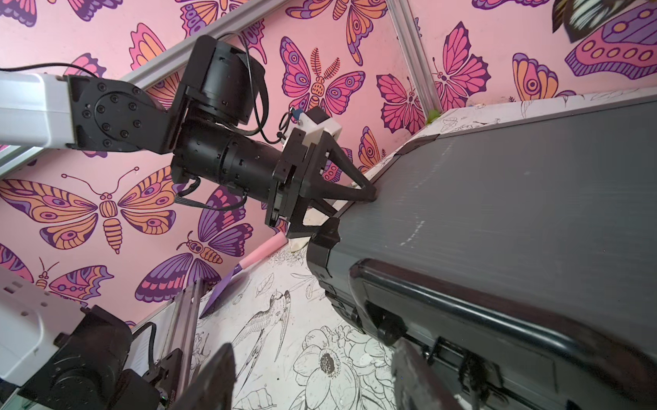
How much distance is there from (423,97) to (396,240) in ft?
2.065

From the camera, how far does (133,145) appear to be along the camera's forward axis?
0.718ft

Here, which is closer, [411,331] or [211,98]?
[411,331]

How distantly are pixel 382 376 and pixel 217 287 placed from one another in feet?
1.164

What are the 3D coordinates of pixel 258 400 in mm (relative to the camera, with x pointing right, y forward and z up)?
(-76, 274, -197)

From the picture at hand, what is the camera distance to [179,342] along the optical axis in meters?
0.439

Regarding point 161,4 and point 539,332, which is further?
point 161,4

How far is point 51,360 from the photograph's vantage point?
231 millimetres

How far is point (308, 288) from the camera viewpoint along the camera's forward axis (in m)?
0.384

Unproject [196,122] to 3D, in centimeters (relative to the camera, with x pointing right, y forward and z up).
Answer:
(-13.2, 25.2, 7.7)

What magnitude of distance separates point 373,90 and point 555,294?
63.9 centimetres

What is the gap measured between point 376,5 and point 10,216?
2.887 feet

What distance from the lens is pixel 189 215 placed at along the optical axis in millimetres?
580

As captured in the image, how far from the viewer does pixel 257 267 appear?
0.516 m

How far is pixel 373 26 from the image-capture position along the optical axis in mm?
647

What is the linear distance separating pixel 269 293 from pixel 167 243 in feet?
1.038

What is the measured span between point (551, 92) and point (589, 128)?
379 millimetres

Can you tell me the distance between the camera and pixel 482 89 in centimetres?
60.4

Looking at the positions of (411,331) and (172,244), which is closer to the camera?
(411,331)

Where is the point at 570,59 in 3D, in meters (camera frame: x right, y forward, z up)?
(0.390, 0.450, 0.219)

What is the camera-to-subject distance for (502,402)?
0.148 metres

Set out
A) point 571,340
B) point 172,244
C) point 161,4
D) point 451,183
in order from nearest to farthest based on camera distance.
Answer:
point 571,340, point 451,183, point 161,4, point 172,244

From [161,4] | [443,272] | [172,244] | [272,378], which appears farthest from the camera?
[172,244]
